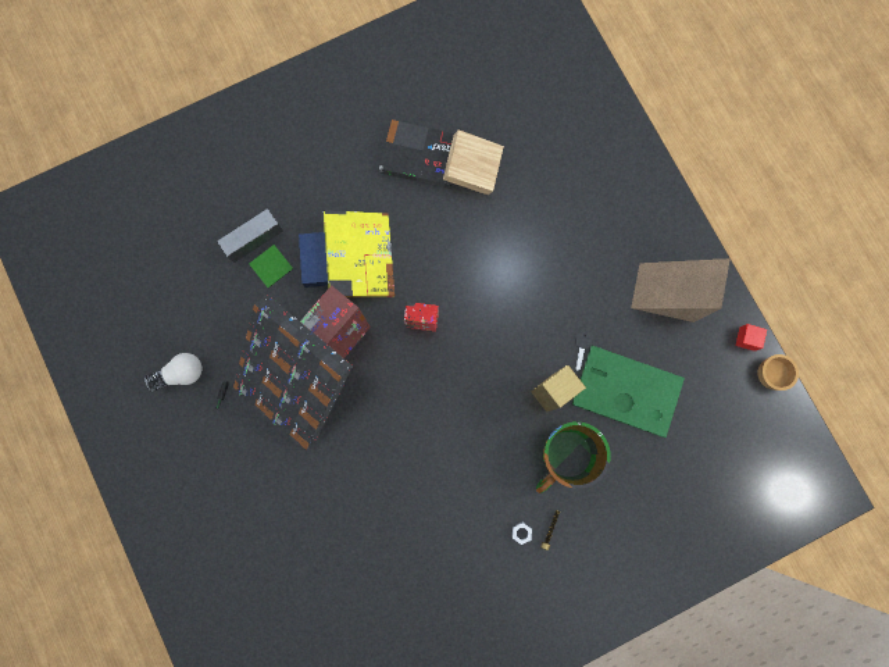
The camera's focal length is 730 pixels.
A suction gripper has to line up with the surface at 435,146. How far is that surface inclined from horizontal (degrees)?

0

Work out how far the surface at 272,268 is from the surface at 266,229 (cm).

6.0

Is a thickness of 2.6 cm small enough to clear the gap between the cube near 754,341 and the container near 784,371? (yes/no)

No

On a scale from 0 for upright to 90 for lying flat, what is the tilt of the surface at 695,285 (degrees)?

41

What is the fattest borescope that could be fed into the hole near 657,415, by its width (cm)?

1.5

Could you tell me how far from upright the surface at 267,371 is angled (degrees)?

32

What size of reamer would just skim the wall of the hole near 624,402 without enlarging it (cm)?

2.8

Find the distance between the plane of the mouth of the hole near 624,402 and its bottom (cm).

0.5

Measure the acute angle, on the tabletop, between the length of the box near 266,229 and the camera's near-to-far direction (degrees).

55

